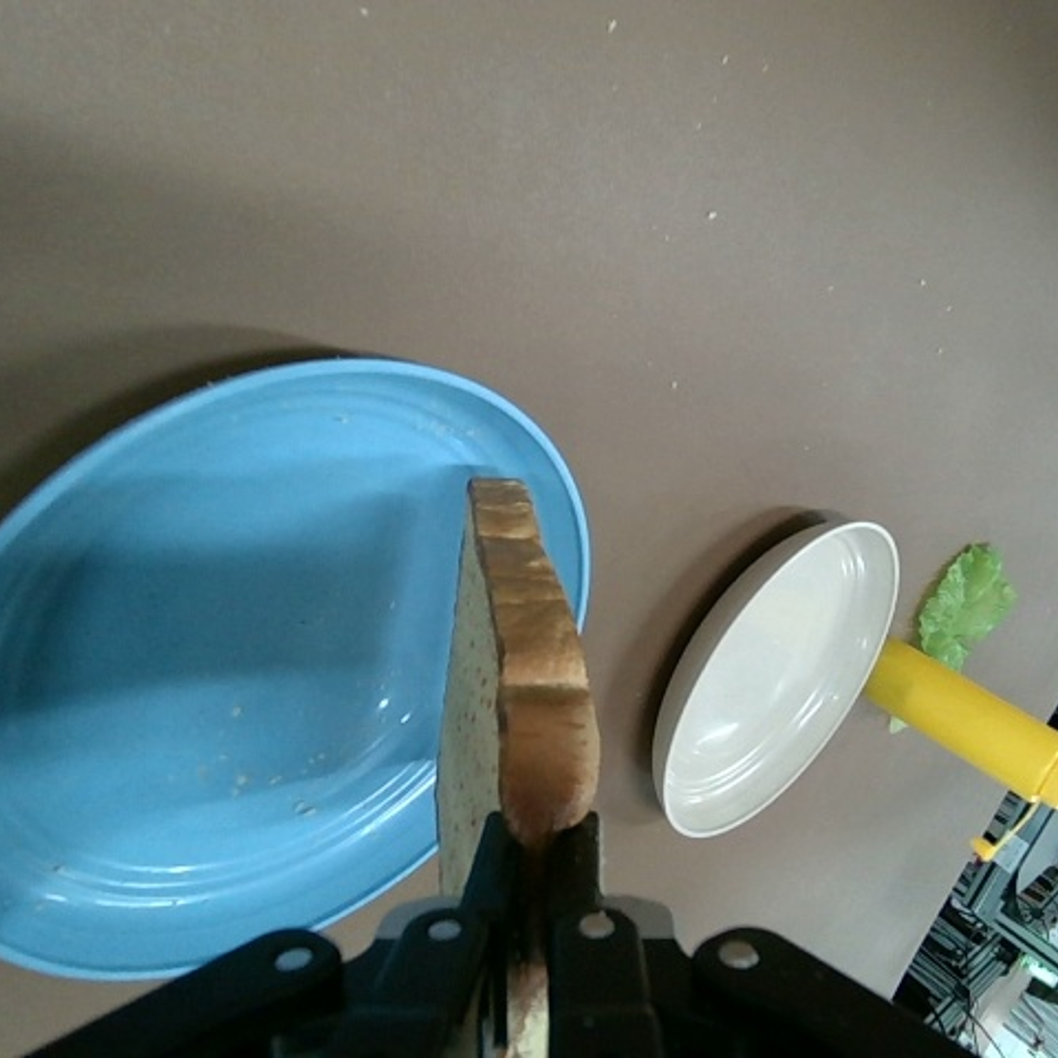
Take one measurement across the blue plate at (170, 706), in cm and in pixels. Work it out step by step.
Actual size ≈ 19.0 cm
Opposite edges: (30, 969), (418, 367)
Size in the image = √((418 − 30)² + (969 − 367)²) = 716 px
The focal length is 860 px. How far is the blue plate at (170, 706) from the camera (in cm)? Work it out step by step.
Distance from the camera = focal length × actual size ÷ size in the image = 860 × 19.0 ÷ 716 = 22.8 cm
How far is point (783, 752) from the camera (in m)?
0.549
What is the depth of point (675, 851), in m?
0.541
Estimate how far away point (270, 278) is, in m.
0.216
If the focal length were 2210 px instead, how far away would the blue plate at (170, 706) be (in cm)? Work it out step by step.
Distance from the camera = focal length × actual size ÷ size in the image = 2210 × 19.0 ÷ 716 = 58.6 cm
